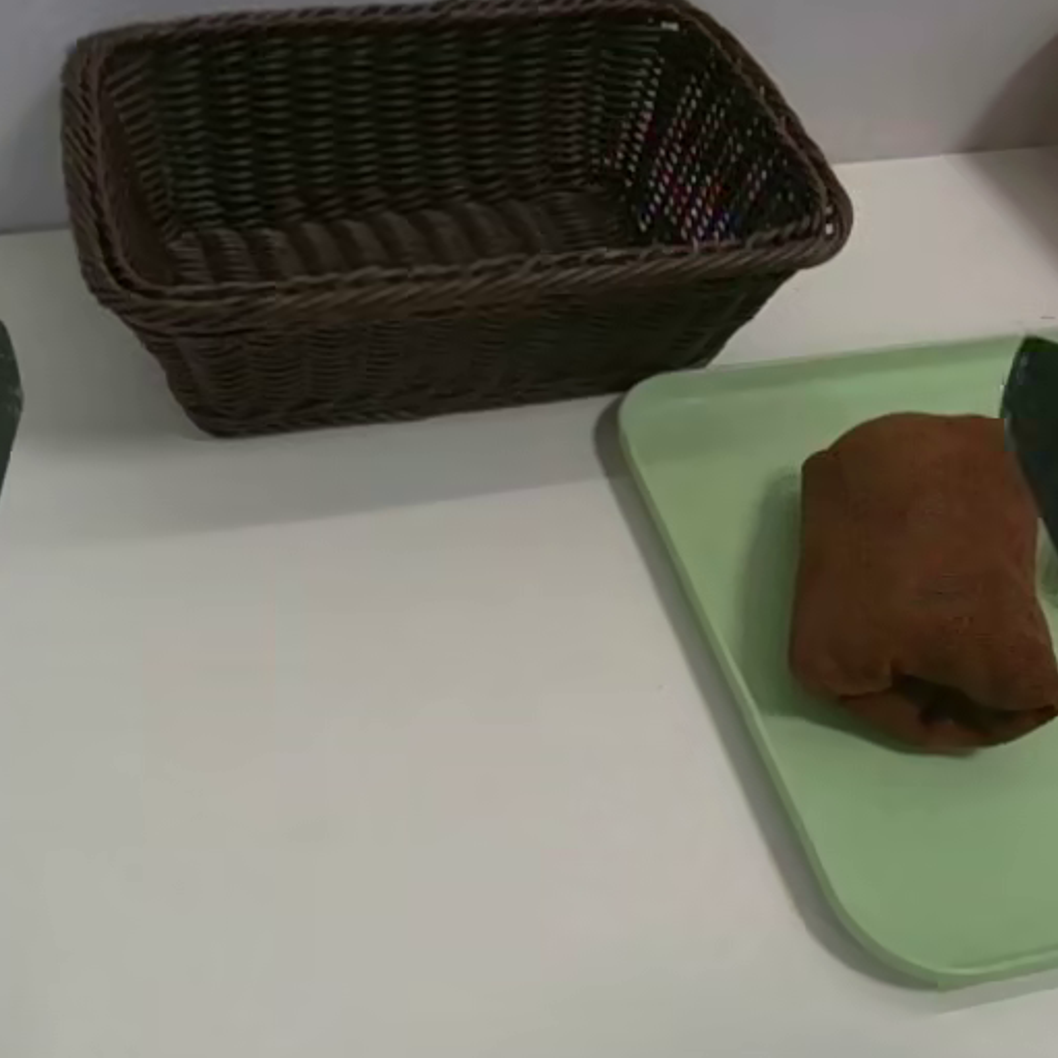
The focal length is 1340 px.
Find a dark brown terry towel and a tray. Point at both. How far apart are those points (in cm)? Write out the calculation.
Dark brown terry towel: pixel (918, 647), depth: about 42.6 cm
Tray: pixel (1001, 870), depth: about 42.0 cm
Gap across the image: about 7.4 cm
Depth gap = 42.6 - 42.0 = 0.6 cm
Distance = sqrt(gap across the image^2 + depth gap^2) = sqrt(7.4^2 + 0.6^2) = 7.4 cm
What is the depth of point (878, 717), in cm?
44.6
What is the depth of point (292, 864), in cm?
41.5
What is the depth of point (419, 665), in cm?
47.2
